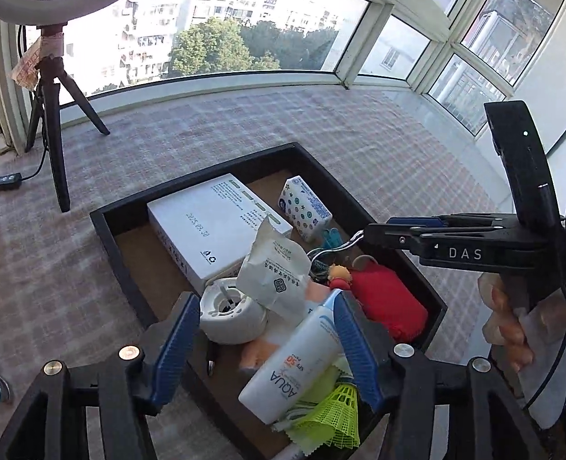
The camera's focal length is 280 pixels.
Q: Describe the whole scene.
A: A black-edged bin on a plaid cloth holds a white box, a white bottle, a roll of tape, a white packet, a red item and a yellow-green shuttlecock, among other things. Black gripper jaws reach in from the bottom, and a hand at the right is by a black device marked DAS. Behind are a black tripod and large windows looking out on trees and buildings.
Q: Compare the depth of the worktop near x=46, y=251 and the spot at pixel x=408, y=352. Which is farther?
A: The worktop near x=46, y=251
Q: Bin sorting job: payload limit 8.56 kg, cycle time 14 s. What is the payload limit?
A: 8.56 kg
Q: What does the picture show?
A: A dark-rimmed bin of assorted household items sits on a plaid-covered surface near windows, with black gripper jaws in the foreground.
